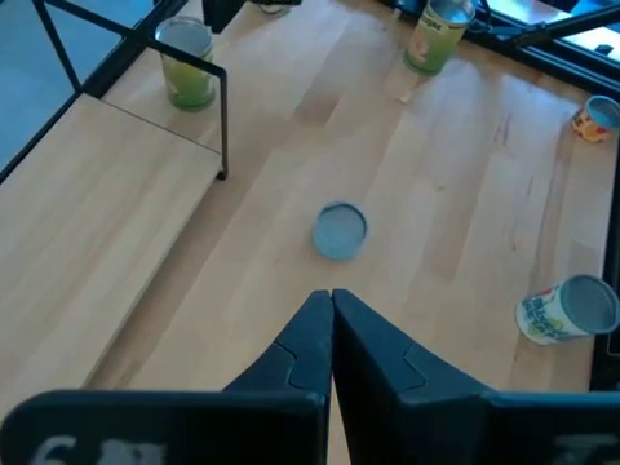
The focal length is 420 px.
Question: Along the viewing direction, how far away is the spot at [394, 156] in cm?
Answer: 60.0

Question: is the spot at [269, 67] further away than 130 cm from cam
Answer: no

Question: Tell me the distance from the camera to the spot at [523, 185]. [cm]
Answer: 61.8

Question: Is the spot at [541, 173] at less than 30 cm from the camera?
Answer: no

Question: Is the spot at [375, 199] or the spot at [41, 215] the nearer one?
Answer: spot at [41, 215]

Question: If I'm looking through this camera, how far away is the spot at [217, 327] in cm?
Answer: 46.2

